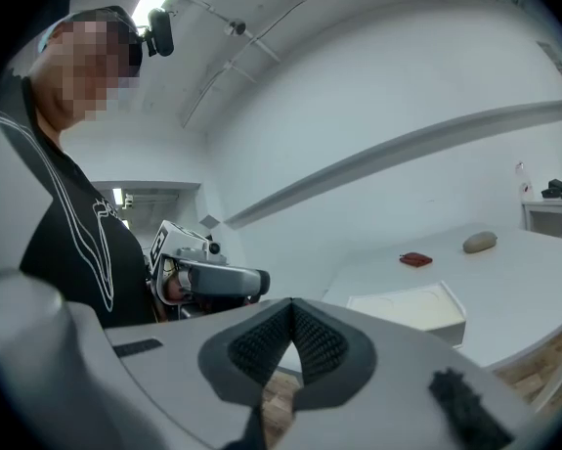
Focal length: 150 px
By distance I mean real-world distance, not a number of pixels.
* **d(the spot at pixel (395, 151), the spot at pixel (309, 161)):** 0.68 m
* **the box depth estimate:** 0.21 m
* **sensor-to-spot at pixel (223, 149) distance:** 1.85 m
